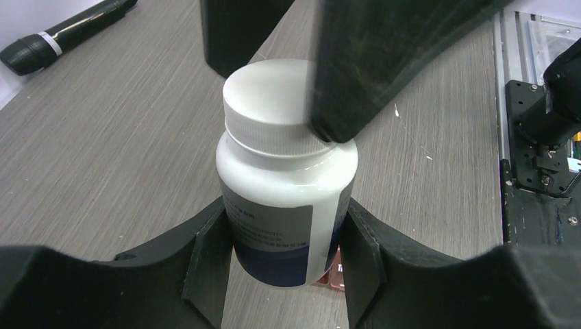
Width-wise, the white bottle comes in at 1.8 inches.
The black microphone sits 18.4 inches from the camera.
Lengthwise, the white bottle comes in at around 3.5 inches.
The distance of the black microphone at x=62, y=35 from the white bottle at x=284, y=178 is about 22.2 inches.
